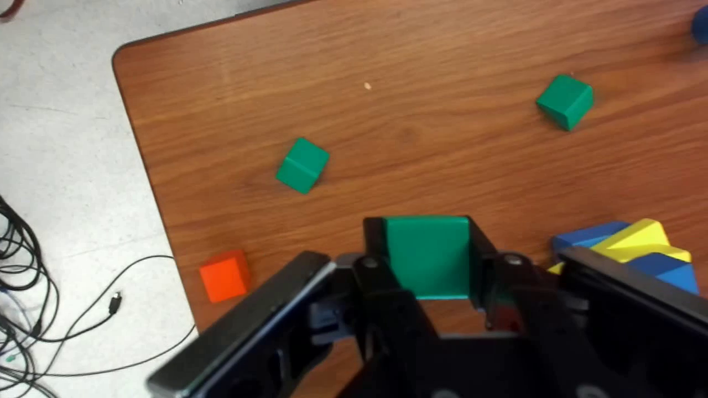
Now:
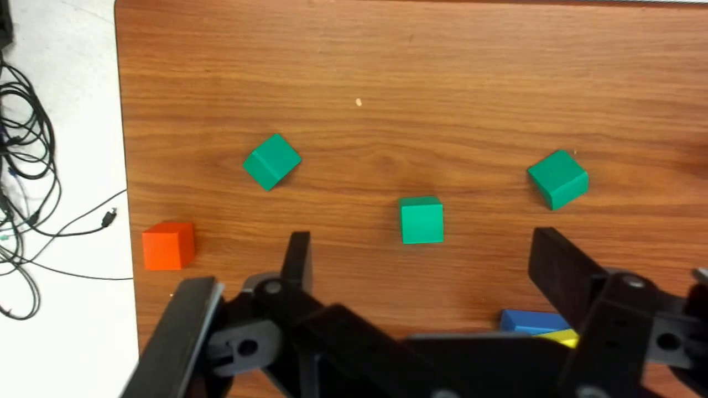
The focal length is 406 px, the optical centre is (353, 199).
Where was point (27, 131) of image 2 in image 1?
[8, 243]
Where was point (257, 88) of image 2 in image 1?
[270, 101]
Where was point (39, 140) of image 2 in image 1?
[22, 248]
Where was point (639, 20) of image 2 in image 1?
out of view
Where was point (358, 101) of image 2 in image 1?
[367, 85]
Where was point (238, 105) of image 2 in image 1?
[256, 121]
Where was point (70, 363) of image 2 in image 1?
out of view
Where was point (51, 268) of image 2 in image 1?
[68, 374]
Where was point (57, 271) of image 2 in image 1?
[75, 374]
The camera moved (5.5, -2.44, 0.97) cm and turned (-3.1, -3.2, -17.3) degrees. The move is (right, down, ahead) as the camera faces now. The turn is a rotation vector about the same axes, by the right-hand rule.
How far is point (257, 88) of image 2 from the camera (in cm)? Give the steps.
Match in image 1: (270, 101)
Lens distortion: small
With the camera's turn undone = (270, 101) rotated by (3.1, 3.2, 17.3) degrees = (328, 61)
Parallax in x = 328 - 257 = 71 px
Pixels from centre = 328 - 353 = -25 px
Depth = (focal length · move right - pixels from centre · move ahead) / parallax = (406 · 5.5 - (-25) · 0.97) / 71 = (2233 - (-24.25)) / 71 = 2257.25 / 71 = 31.8 cm
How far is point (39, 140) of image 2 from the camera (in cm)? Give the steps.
Match in image 1: (22, 248)
Lens distortion: small
With the camera's turn undone = (22, 248) rotated by (3.1, 3.2, 17.3) degrees = (61, 132)
Parallax in x = 61 - 39 = 22 px
Pixels from centre = 61 - 353 = -292 px
Depth = (focal length · move right - pixels from centre · move ahead) / parallax = (406 · 5.5 - (-292) · 0.97) / 22 = (2233 - (-283.24)) / 22 = 2516.24 / 22 = 114.4 cm
